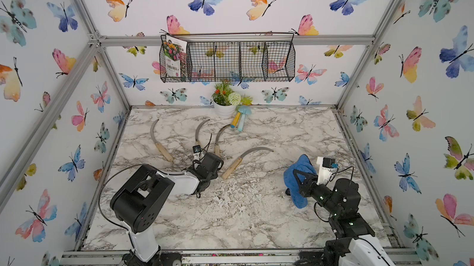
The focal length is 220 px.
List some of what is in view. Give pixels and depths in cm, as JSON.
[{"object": "teal garden trowel", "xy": [244, 109], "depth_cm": 119.1}, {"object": "white pot with plant", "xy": [226, 101], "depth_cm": 107.1}, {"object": "yellow handled garden tool", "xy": [236, 119], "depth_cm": 115.2}]
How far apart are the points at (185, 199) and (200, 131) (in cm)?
35.7
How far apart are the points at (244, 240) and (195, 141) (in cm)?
49.0
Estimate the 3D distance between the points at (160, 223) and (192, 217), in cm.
11.9
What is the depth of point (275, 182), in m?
0.951
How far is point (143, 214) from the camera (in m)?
0.469
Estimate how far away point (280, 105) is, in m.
1.265
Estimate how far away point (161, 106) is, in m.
1.268
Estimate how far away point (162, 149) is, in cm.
104.2
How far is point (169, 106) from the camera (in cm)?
127.0
